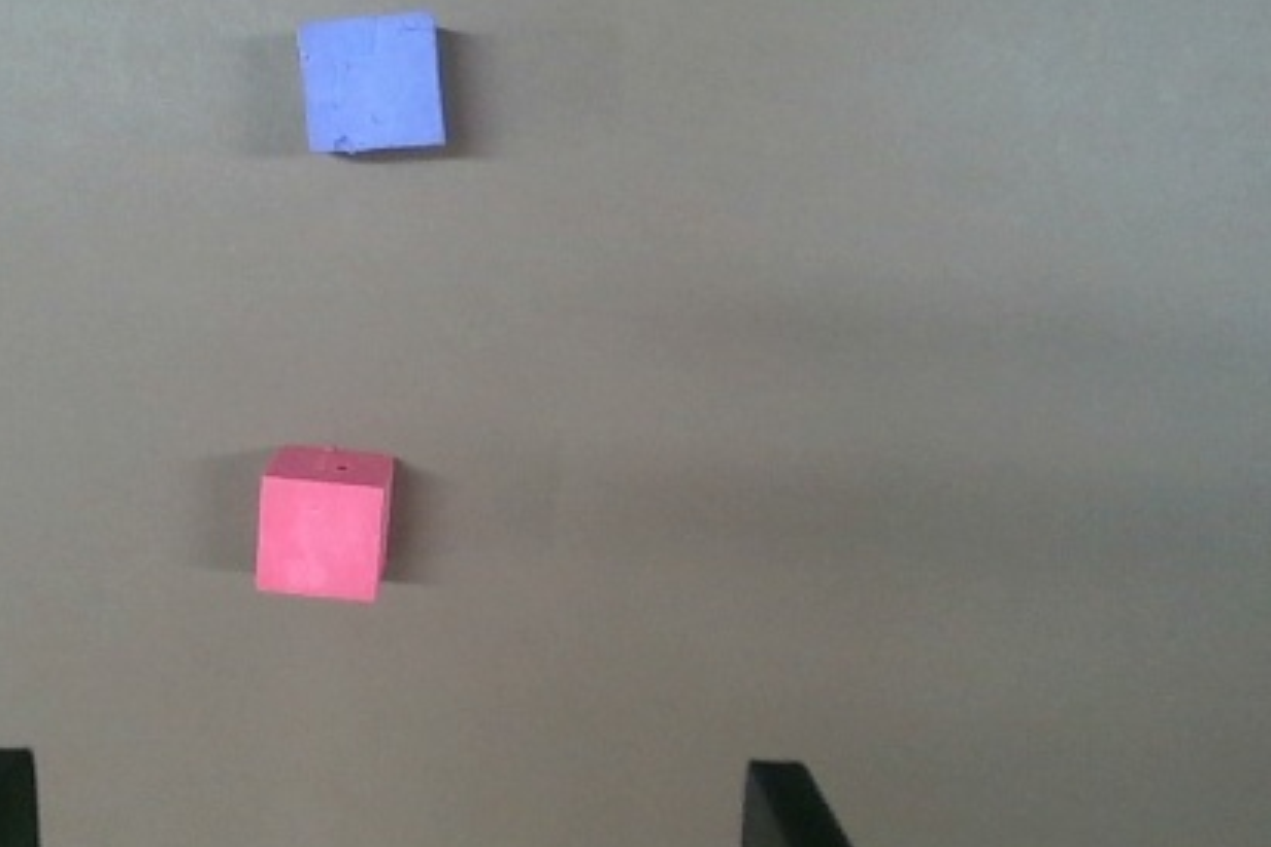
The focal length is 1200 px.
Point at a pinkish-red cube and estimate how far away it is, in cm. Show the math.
Pixel: (323, 499)
Edge pixels: (315, 593), (331, 449)
Size in the image = √((331 - 315)² + (593 - 449)²) = 145 px
Physical size ≈ 7.4 cm
Depth = focal length · physical size / size in the image = 1200 · 7.4 / 145 = 61.2 cm
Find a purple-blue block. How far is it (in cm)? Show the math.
Pixel: (366, 66)
Edge pixels: (364, 16), (377, 149)
Size in the image = √((377 - 364)² + (149 - 16)²) = 134 px
Physical size ≈ 5.9 cm
Depth = focal length · physical size / size in the image = 1200 · 5.9 / 134 = 52.8 cm
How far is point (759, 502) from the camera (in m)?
0.637
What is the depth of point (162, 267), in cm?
62.0
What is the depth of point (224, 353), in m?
0.627
